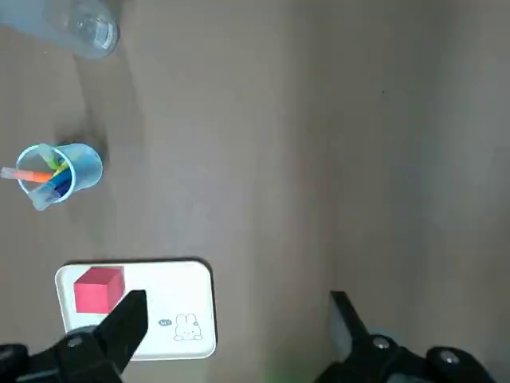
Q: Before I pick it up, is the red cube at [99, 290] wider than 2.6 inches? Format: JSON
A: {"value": true}
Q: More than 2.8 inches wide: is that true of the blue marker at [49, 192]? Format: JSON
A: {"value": false}
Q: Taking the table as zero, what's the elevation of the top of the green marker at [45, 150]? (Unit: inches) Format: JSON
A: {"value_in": 3.5}
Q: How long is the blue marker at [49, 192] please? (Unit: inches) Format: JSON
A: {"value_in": 2.7}
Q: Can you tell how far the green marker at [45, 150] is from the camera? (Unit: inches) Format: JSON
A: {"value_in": 18.6}
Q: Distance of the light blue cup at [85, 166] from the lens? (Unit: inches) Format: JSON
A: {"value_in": 19.9}
